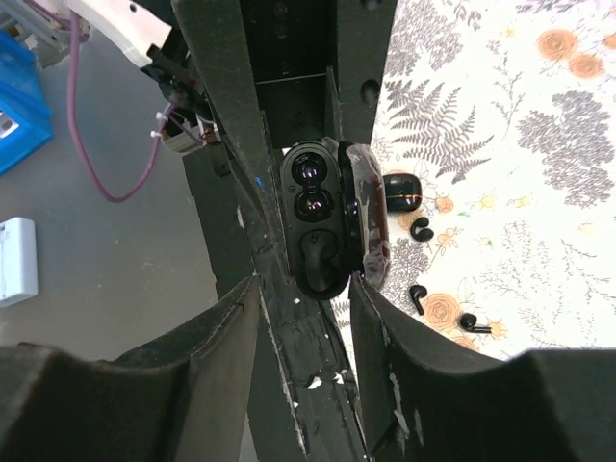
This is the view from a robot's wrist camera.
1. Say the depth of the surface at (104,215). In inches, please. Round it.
22 inches.
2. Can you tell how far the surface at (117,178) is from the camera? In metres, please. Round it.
0.56 metres.
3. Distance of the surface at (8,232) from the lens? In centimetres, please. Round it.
56 centimetres.
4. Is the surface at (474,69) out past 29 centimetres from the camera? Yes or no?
Yes.
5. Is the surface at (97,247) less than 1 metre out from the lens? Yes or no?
Yes.
